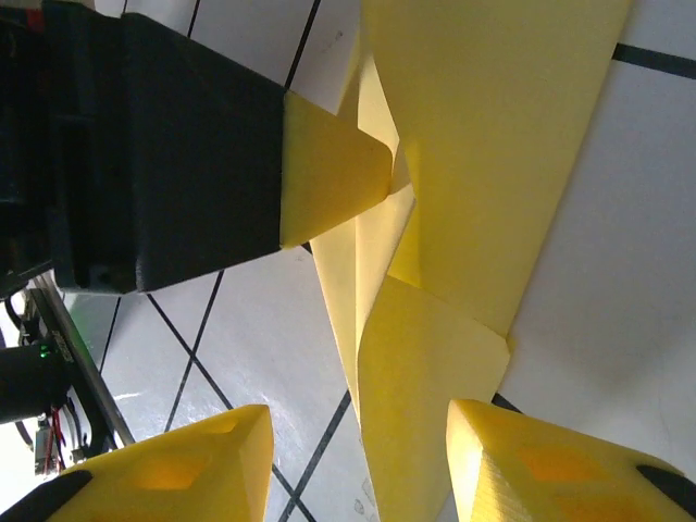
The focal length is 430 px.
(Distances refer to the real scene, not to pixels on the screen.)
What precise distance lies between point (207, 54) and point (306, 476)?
168mm

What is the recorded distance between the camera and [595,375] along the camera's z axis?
11.5 centimetres

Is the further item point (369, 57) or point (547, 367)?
point (369, 57)

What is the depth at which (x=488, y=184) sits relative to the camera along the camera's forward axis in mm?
134

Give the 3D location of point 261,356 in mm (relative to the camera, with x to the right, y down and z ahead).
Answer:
(-41, 43, 205)

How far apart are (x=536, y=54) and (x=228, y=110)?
0.304 ft

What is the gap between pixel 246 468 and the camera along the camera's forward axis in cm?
7.4

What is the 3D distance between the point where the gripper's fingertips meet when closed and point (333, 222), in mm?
47

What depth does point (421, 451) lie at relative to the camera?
148 mm

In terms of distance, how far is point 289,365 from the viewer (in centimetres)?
19.3

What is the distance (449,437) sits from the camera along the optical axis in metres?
0.090

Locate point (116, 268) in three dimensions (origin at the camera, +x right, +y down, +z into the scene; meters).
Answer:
(-0.051, 0.001, 0.094)

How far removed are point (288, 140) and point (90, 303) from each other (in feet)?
1.065

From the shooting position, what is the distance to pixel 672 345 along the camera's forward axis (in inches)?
4.10

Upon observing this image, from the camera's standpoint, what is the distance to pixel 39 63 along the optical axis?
0.270ft

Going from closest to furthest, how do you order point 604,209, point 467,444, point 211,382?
point 467,444 → point 604,209 → point 211,382

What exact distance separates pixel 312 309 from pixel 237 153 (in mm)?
103

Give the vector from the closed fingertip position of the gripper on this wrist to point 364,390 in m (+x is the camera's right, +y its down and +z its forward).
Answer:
(0.004, 0.011, 0.063)

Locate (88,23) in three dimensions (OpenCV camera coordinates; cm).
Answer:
(-4.8, -4.5, 8.0)

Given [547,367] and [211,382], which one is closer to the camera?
[547,367]

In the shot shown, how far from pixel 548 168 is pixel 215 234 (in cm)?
9.3

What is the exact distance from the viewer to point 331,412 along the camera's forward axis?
0.177 meters

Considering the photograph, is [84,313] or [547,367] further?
[84,313]

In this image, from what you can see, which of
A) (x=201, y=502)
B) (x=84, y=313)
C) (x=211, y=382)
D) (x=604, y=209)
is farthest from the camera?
(x=84, y=313)

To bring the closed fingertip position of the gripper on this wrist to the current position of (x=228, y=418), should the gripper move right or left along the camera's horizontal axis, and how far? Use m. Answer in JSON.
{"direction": "left", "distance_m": 0.025}

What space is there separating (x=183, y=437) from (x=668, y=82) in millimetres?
134

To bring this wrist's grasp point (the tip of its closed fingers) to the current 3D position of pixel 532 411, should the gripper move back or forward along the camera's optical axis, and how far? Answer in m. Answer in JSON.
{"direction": "forward", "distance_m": 0.032}
